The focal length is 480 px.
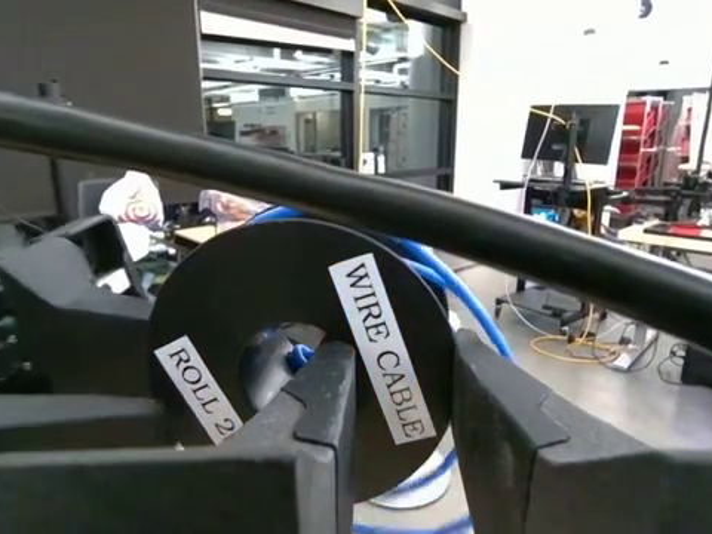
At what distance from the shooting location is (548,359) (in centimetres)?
284.2

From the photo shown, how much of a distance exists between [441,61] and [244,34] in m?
2.318

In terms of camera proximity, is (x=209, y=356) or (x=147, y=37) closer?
(x=209, y=356)

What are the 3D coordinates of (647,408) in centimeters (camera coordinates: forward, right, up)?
(234.6, 144.2, -70.1)

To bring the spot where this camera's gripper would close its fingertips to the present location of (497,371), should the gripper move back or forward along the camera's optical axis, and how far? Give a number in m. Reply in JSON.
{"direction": "back", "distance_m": 0.027}

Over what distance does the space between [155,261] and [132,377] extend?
9.637ft

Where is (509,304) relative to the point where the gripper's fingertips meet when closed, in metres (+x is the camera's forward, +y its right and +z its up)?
(3.450, 1.130, -0.262)

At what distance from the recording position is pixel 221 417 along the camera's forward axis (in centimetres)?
11.6

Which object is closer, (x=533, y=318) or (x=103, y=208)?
(x=103, y=208)

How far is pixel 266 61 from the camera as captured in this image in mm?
3830

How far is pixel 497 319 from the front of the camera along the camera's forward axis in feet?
11.255

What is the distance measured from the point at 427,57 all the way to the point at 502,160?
1.314 metres

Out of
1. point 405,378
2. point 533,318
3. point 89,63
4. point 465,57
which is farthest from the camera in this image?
point 465,57

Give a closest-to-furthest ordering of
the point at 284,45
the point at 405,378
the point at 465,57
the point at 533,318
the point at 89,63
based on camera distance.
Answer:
1. the point at 405,378
2. the point at 89,63
3. the point at 533,318
4. the point at 284,45
5. the point at 465,57

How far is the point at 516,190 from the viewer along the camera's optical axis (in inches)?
139.95

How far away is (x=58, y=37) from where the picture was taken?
2692 millimetres

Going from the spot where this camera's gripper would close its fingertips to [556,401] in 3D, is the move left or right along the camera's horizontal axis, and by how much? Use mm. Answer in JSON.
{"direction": "right", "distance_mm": 19}

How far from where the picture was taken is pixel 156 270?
2847mm

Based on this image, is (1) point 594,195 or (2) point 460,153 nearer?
(1) point 594,195

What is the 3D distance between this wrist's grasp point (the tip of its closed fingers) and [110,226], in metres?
0.146

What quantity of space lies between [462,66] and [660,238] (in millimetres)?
3247

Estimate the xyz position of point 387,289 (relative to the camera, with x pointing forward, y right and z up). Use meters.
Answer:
(0.101, 0.007, -0.005)

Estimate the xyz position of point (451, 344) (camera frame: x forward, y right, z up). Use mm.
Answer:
(100, 20, -16)

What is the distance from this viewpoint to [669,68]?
158.48 inches

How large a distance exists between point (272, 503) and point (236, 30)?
396.5 cm

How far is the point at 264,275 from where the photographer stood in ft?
0.344

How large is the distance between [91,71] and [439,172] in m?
3.594
